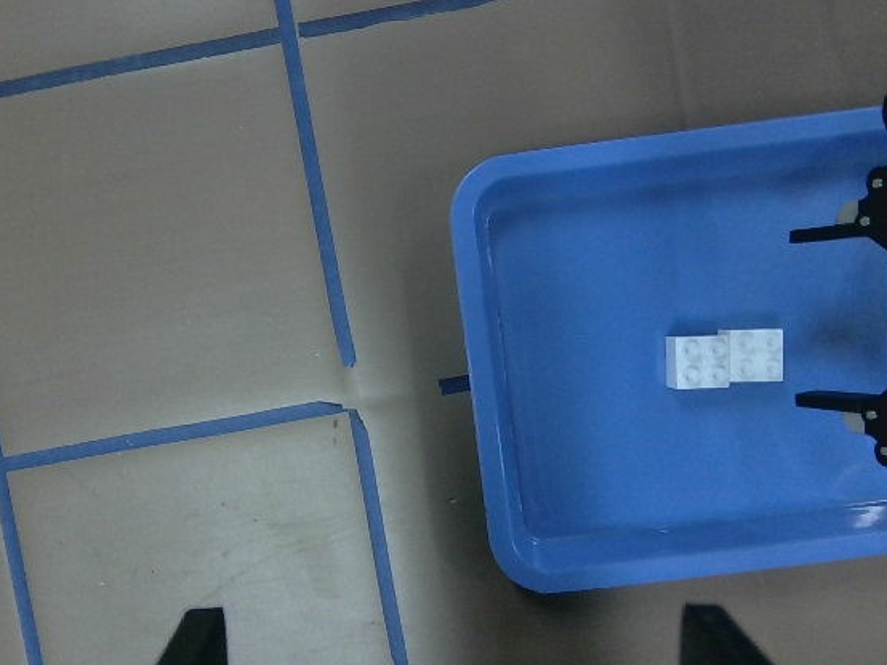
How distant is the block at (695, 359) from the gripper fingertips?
The distance separating the block at (695, 359) from the fingertips is 34.1 cm.
